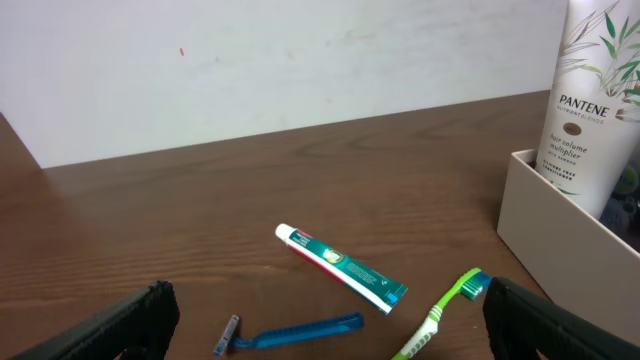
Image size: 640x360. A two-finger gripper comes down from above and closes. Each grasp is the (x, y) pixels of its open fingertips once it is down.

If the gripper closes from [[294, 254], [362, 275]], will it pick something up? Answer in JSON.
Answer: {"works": false, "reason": "too_narrow"}

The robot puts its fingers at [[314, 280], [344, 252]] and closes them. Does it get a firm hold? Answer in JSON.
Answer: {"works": true}

